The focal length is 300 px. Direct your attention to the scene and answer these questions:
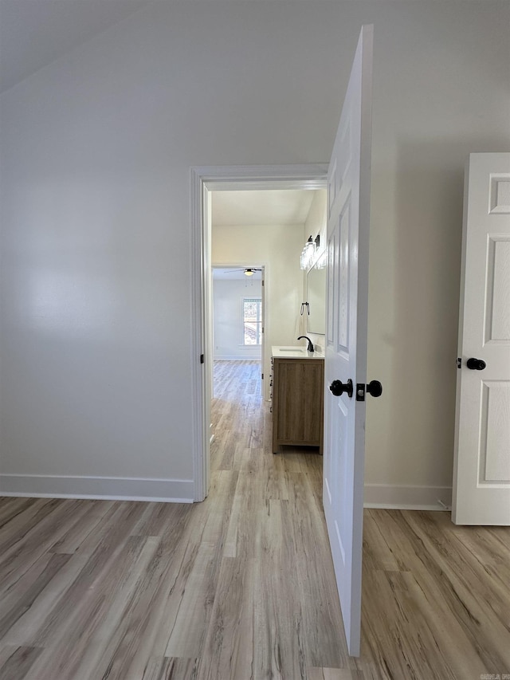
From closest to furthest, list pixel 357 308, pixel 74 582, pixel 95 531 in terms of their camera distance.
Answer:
pixel 357 308 → pixel 74 582 → pixel 95 531

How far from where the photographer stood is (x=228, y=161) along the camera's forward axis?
1814 millimetres

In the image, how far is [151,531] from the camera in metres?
1.64

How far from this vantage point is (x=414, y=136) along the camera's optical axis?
175 centimetres

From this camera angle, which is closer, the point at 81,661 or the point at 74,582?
the point at 81,661

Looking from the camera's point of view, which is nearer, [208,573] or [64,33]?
[208,573]

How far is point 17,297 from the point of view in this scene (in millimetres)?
1952

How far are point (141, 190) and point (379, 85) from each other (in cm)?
152

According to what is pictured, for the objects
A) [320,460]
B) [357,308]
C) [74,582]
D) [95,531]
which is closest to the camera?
[357,308]

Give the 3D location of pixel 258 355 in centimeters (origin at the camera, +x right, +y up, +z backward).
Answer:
(11, -49, -919)

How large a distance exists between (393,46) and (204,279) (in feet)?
5.57

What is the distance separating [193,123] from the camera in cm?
181

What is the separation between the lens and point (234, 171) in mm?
1810

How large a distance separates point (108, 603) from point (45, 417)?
124 cm

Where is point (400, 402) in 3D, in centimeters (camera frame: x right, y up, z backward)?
(89, -38, -186)

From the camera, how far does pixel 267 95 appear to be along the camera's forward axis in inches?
69.8

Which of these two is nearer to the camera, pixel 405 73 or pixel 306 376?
pixel 405 73

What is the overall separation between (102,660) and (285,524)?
3.16 feet

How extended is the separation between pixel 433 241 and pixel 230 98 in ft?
4.83

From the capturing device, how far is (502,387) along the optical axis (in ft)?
5.40

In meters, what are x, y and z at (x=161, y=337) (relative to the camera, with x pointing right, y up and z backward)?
(-0.59, 0.02, -1.91)

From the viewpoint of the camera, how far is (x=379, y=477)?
189 centimetres

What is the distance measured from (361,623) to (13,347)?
2390mm
